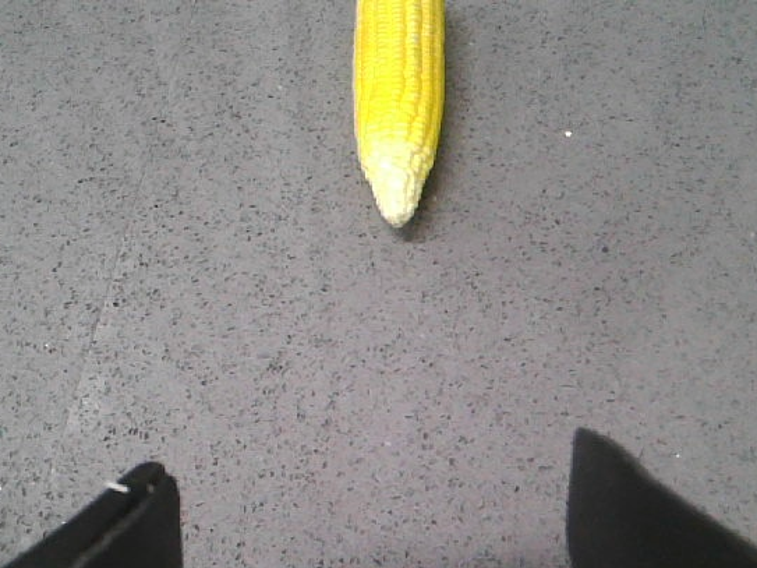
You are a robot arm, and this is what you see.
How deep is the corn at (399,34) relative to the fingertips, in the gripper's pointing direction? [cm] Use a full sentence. The corn at (399,34) lies ahead of the gripper tips, along the gripper axis, by 28.5 cm.
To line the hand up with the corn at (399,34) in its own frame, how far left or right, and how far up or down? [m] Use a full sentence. The in-plane displacement from the gripper axis to the corn at (399,34) amounts to 0.012 m to the right and 0.083 m up.
